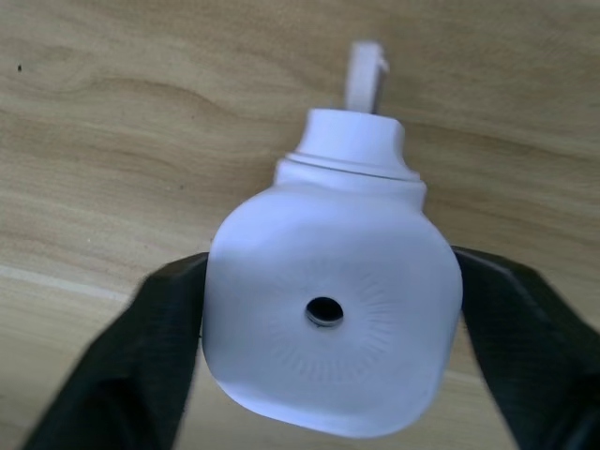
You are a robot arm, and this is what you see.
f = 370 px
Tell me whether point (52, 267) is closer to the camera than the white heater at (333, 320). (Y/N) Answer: N
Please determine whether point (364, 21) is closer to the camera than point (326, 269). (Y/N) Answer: N
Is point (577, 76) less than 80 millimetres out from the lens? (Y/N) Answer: N
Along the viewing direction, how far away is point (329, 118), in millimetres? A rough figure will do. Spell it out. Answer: eighty-four millimetres
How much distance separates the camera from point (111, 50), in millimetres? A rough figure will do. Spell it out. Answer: one hundred fifteen millimetres
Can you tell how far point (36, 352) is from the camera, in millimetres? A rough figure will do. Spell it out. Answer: one hundred sixty millimetres
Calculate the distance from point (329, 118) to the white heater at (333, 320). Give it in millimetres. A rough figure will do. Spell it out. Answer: forty-six millimetres
